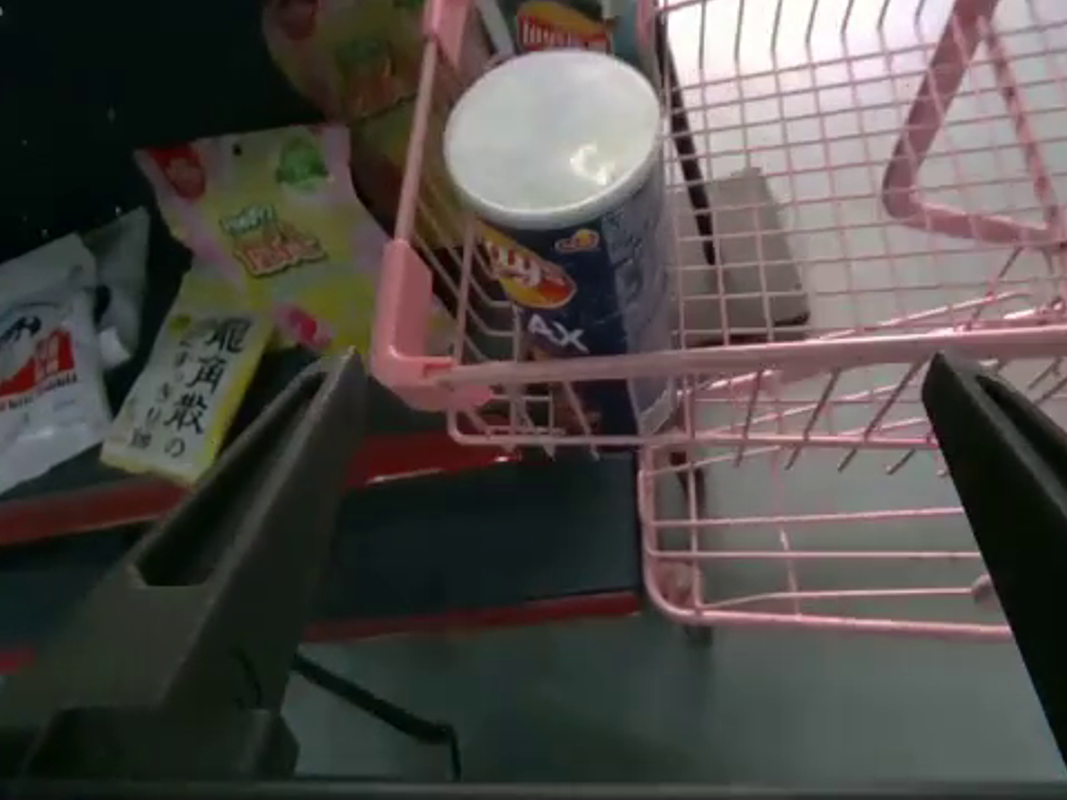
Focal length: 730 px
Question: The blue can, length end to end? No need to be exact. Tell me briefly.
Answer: Roughly 111 mm.

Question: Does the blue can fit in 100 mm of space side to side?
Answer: Yes.

